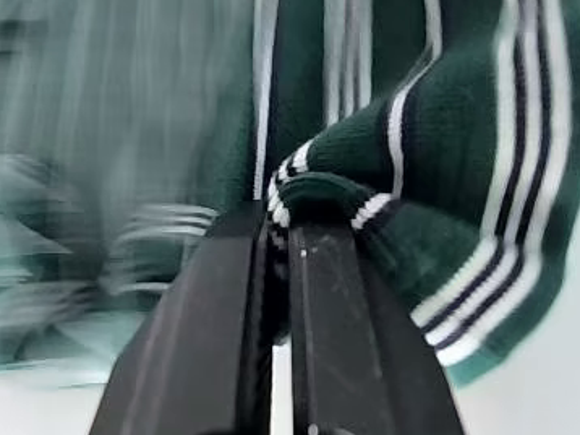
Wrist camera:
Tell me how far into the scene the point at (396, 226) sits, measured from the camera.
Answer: Around 0.08 meters.
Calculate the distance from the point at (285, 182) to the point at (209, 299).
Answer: Around 0.03 meters, point to point.
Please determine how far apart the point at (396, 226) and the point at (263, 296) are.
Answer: They're about 0.03 meters apart.
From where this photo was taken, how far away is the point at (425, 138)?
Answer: The depth is 0.09 meters.
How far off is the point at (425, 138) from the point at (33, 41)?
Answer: About 0.24 meters.
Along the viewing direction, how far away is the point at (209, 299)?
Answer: Estimated at 0.06 meters.
